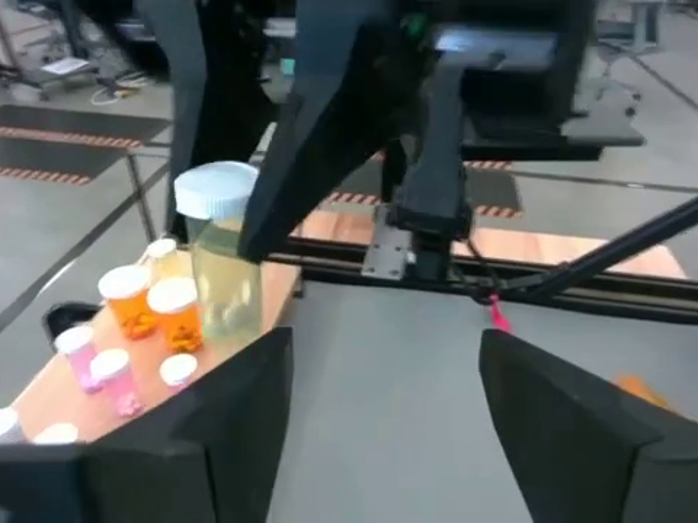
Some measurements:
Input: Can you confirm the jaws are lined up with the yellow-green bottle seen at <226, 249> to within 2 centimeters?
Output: No.
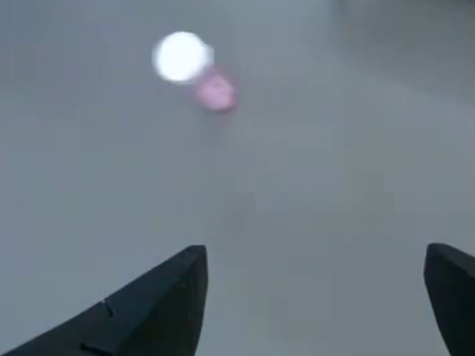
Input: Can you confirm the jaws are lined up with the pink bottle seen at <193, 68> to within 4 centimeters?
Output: No.
